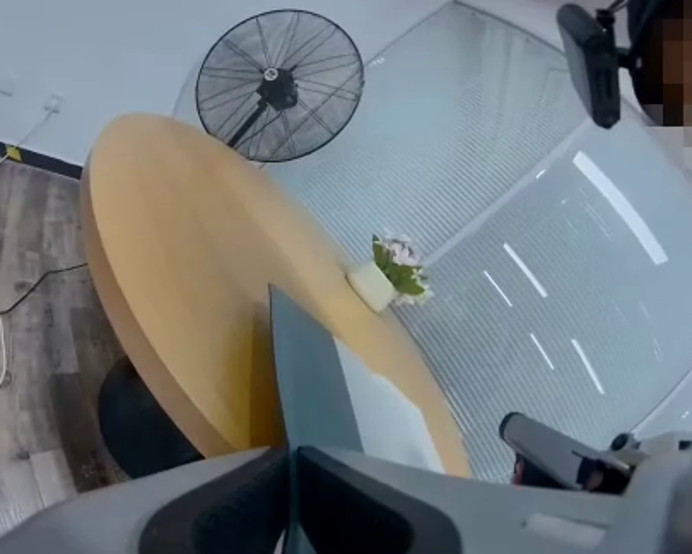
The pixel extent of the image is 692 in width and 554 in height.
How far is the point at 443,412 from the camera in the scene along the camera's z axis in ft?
1.916

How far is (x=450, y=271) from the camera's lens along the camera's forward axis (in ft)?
3.535

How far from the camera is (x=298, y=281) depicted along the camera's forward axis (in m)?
0.323

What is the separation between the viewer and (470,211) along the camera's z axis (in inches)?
42.72

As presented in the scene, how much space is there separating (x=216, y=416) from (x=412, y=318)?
1.056 meters

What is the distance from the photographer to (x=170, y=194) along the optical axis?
0.661 ft

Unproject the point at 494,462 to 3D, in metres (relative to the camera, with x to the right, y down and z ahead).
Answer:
(0.652, 0.720, 0.859)

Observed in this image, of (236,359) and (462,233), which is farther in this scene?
(462,233)

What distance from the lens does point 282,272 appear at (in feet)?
0.979

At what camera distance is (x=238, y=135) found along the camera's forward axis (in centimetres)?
114.6

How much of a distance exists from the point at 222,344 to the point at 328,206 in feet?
4.049

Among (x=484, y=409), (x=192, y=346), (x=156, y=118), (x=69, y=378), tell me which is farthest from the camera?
(x=484, y=409)

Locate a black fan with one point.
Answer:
(279, 82)

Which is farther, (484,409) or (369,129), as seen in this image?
(369,129)

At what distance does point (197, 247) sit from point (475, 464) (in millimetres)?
1243

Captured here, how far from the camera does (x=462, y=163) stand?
1.131 meters

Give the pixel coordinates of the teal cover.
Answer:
(313, 383)

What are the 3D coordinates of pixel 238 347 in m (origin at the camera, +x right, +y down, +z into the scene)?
(-0.064, 0.042, 0.141)

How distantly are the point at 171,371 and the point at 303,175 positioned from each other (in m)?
1.431
